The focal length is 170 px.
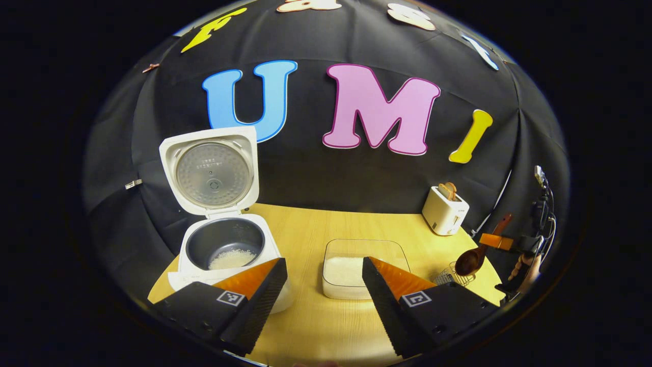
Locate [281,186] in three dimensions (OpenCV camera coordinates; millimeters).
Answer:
(-169, -9, 613)

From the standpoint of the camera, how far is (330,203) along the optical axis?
675mm

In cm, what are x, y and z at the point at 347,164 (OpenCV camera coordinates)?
(7.2, -9.1, 53.7)

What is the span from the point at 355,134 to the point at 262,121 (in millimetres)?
286

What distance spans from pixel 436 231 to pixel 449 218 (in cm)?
9.4

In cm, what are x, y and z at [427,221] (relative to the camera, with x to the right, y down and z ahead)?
(48.3, 17.9, 65.8)

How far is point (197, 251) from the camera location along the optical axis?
0.907 feet

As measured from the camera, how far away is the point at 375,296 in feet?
0.30

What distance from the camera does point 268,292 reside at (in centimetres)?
8.6

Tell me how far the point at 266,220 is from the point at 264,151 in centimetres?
31.4

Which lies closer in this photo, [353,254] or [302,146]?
[353,254]

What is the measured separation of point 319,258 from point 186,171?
461mm

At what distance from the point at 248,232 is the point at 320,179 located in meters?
0.32

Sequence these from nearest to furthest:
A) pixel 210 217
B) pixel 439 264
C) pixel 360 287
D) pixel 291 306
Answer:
pixel 360 287 < pixel 291 306 < pixel 210 217 < pixel 439 264

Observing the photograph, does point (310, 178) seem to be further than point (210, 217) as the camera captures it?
Yes

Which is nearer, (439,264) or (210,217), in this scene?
(210,217)

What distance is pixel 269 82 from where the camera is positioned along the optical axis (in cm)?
35.3

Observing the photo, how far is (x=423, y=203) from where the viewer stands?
2.160 feet

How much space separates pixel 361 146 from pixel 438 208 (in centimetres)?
43.4

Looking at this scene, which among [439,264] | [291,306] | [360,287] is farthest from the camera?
[439,264]

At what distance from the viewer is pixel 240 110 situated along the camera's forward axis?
40.3 cm

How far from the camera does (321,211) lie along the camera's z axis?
2.345 ft

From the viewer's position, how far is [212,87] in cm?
33.4
